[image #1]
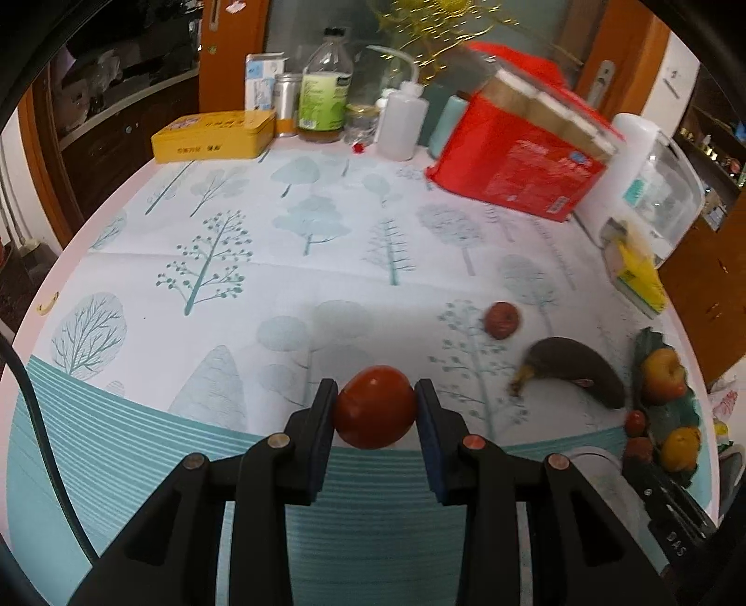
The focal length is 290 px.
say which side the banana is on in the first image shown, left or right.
right

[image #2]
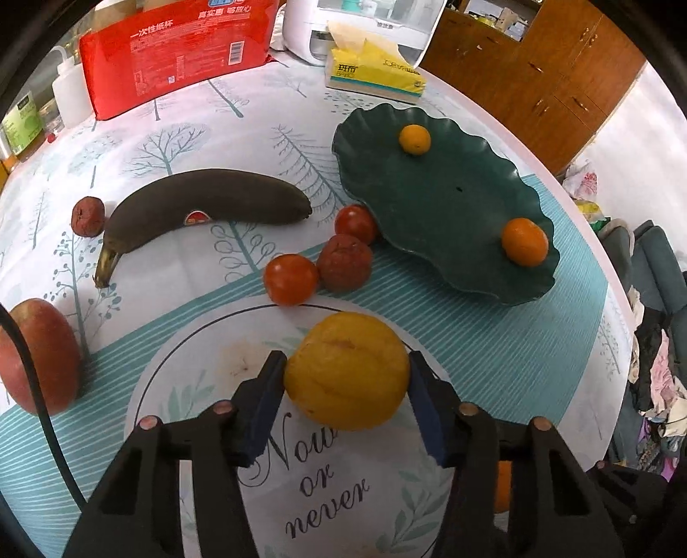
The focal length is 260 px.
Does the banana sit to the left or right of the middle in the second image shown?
left

